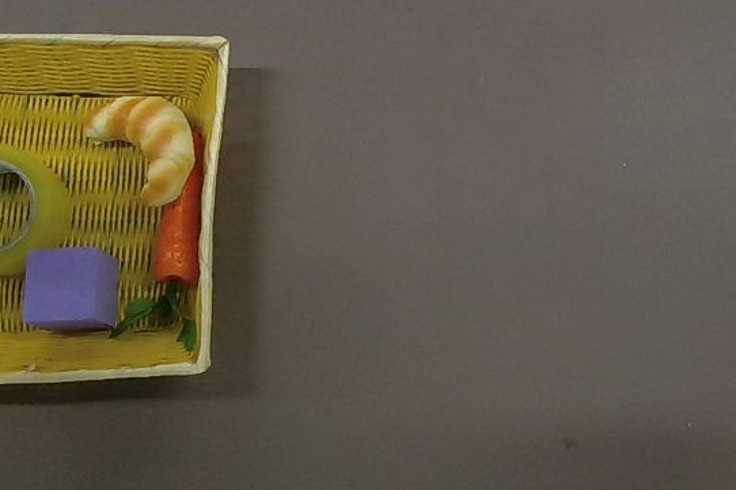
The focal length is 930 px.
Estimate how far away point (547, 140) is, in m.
0.89
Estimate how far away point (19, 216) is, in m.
0.85
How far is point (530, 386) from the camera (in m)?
0.85
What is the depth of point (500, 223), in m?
0.88
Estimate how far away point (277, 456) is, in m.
0.85
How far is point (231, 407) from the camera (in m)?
0.85
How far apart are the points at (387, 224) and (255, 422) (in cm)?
21.7
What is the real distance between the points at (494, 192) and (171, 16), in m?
0.35
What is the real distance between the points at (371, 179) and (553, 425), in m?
0.28
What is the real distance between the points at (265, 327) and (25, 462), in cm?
24.5
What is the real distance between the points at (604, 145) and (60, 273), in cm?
50.6
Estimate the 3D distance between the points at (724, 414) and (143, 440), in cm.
53.3
